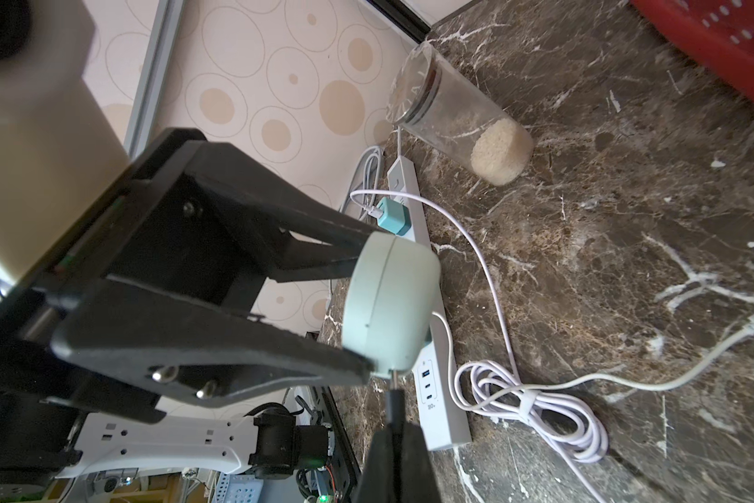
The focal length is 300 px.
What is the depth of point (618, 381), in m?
0.219
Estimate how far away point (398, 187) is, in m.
0.515
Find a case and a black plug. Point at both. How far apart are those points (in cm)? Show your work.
Case: pixel (390, 300), depth ≈ 8.8 cm
Black plug: pixel (394, 399), depth ≈ 9.5 cm
Gap across the image ≈ 3.0 cm
Depth gap = 9.5 - 8.8 = 0.7 cm
Distance = √(gap across the image² + depth gap²) = √(3.0² + 0.7²) = 3.1 cm
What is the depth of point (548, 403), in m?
0.246
